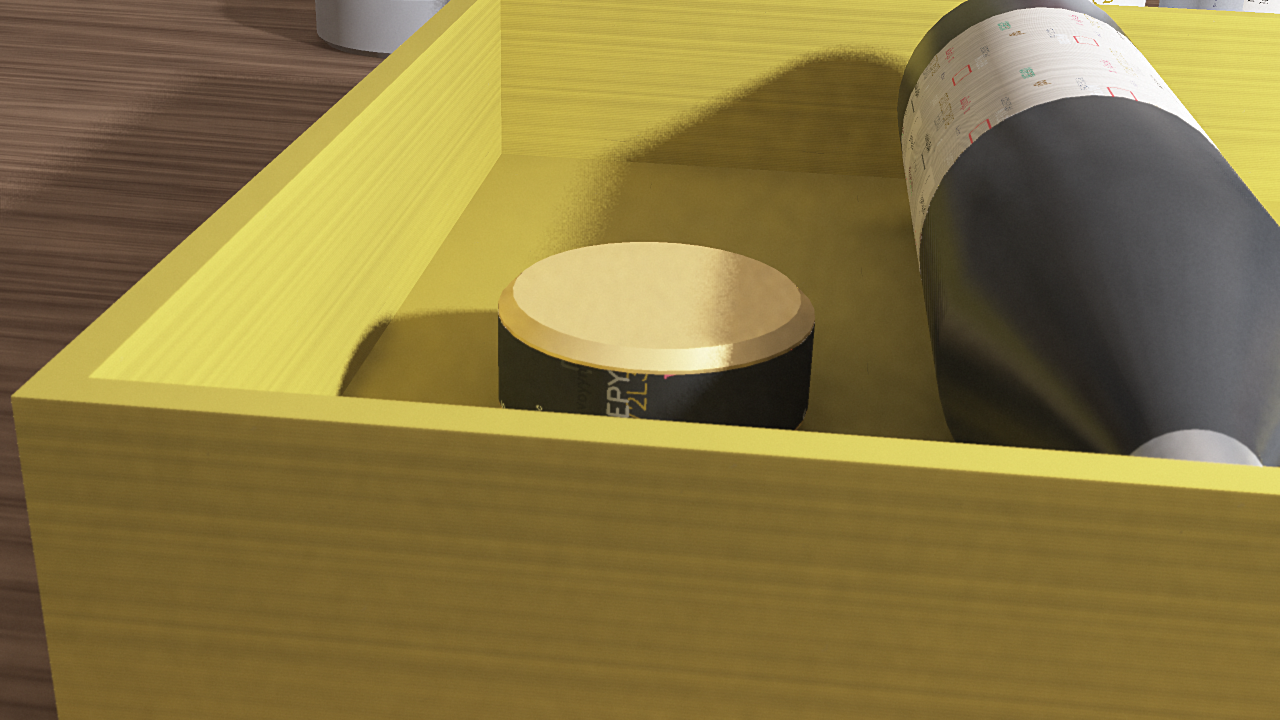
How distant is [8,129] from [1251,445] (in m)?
0.547

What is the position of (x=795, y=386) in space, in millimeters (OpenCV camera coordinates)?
(40, 7, 407)

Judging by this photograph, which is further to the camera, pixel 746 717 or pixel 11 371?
pixel 11 371

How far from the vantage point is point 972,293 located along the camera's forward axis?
35.5cm

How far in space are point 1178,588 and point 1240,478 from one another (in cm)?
2.1

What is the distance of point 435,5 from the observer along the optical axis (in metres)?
0.792

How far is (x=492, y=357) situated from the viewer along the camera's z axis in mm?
463

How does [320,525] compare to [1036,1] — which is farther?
[1036,1]

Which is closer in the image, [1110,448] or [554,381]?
[1110,448]

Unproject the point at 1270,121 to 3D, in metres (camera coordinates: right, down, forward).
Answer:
(0.245, -0.093, 0.611)

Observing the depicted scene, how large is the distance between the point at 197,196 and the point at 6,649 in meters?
0.299

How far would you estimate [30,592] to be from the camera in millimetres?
347

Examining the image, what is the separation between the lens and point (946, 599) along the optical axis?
10.35 inches

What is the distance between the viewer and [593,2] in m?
0.620

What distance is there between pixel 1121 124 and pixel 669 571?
0.629 feet

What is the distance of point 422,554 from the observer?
0.887ft

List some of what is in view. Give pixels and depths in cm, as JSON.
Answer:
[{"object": "bottle", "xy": [1084, 245], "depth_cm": 33.8}]

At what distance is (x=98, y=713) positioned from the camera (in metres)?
0.292
